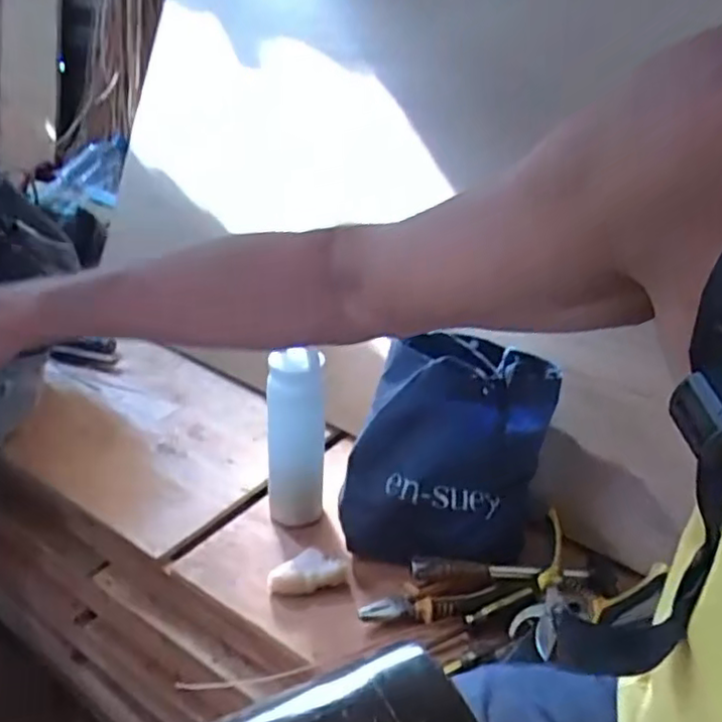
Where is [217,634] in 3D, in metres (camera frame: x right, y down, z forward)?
(-0.156, 0.298, 0.731)

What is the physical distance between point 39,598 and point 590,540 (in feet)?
2.298

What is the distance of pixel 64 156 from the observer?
154.0cm

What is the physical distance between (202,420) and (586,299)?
75.2 centimetres

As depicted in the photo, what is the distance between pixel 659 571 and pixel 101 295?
629 millimetres

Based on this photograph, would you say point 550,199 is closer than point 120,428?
Yes

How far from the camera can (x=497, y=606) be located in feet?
2.266

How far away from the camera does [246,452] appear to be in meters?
0.942

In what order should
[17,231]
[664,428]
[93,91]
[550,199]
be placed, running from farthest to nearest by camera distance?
1. [93,91]
2. [17,231]
3. [664,428]
4. [550,199]

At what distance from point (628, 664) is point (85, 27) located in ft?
5.902

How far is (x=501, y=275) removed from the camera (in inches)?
13.81

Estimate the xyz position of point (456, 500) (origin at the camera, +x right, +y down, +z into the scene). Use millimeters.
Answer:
(104, 152, 730)

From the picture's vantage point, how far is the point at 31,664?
97.3 cm

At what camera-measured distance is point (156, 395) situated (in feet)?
3.430

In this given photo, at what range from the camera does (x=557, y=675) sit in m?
0.523

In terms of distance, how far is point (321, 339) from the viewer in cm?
46.9

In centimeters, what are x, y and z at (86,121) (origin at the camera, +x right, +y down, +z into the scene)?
(-60.6, -52.8, 148.1)

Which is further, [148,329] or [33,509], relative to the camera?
[33,509]

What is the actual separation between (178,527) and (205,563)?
0.234ft

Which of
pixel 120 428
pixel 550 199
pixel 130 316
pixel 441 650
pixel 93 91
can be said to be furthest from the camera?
pixel 93 91

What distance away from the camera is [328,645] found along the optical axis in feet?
2.193

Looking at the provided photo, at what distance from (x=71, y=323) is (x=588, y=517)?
0.613 m
